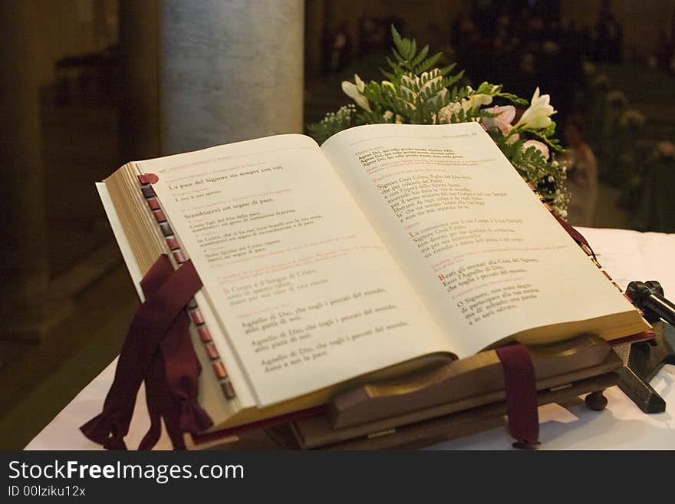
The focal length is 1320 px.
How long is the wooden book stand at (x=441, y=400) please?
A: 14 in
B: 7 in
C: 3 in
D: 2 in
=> A
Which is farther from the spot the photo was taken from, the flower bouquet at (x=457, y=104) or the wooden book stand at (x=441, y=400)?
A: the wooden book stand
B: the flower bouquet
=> B
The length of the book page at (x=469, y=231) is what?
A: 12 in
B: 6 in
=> A
